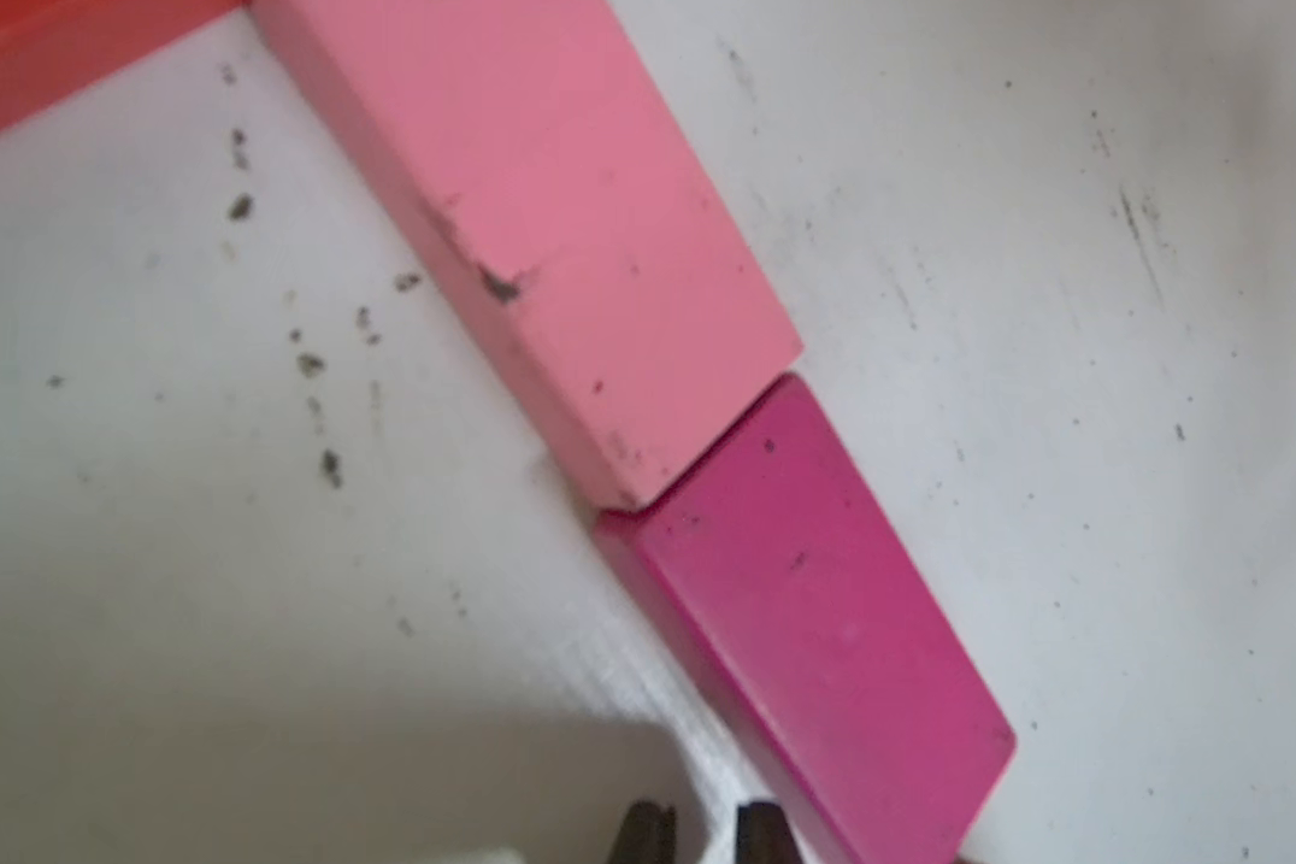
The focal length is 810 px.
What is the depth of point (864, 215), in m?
0.119
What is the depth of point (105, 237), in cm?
7.3
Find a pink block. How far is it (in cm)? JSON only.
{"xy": [443, 30], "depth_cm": 7.9}
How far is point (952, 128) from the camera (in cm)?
12.9
